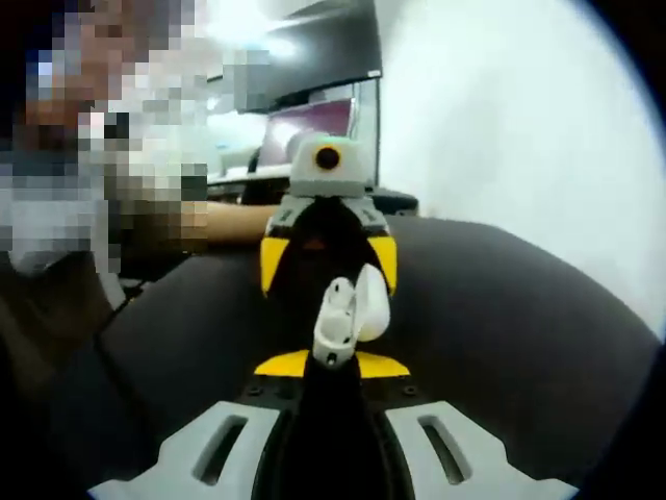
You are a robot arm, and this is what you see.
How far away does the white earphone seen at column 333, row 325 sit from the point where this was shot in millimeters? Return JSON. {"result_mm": 92}
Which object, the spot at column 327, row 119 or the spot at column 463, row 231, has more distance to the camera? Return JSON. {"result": "spot at column 327, row 119"}
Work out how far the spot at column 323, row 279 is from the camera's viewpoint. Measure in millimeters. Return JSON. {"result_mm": 222}
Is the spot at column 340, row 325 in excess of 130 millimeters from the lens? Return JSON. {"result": false}
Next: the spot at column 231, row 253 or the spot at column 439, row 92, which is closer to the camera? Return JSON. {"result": "spot at column 231, row 253"}
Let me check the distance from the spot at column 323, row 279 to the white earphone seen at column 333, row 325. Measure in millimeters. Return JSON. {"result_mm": 130}
